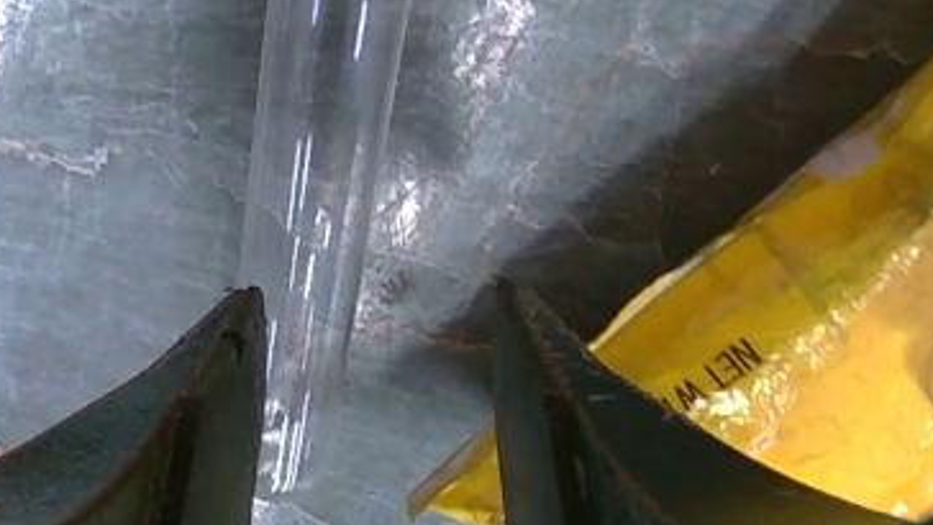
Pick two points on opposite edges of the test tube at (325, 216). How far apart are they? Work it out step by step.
Physical size ≈ 2.1 cm
Edge pixels: (247, 209), (369, 220)
Apparent size = √((369 - 247)² + (220 - 209)²) = 122 px
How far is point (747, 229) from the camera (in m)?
0.160
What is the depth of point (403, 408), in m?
0.193
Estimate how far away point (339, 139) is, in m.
0.164
